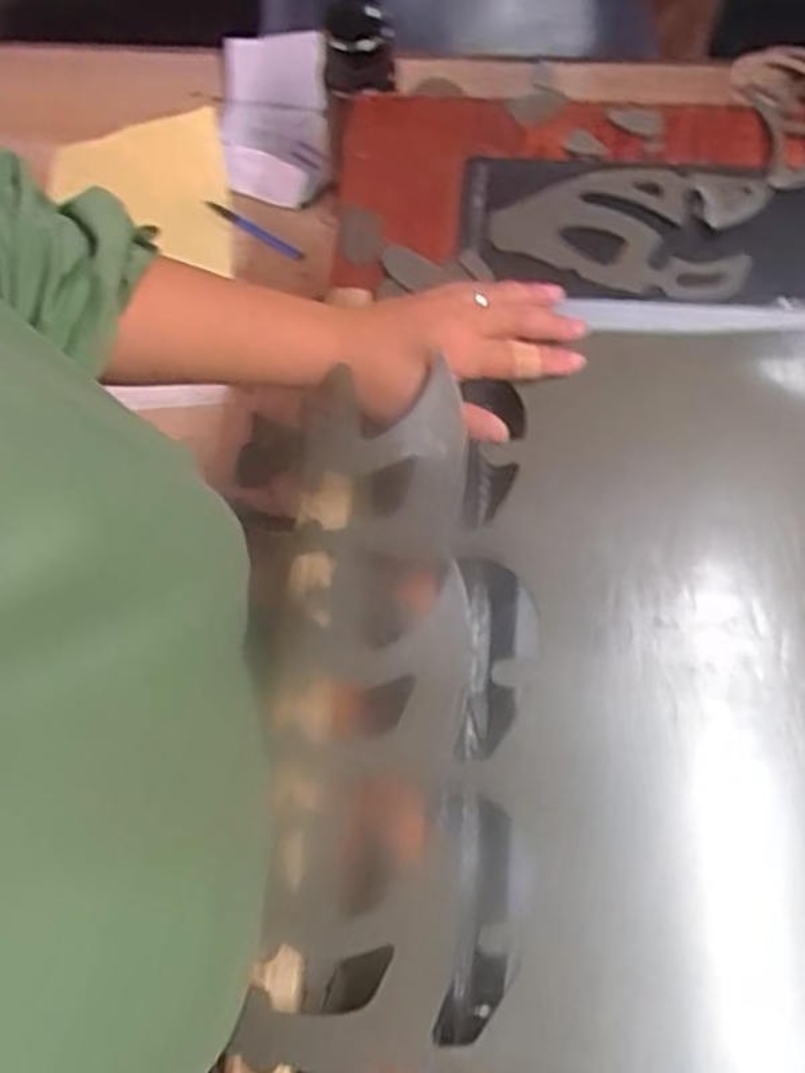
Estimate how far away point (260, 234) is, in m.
0.944
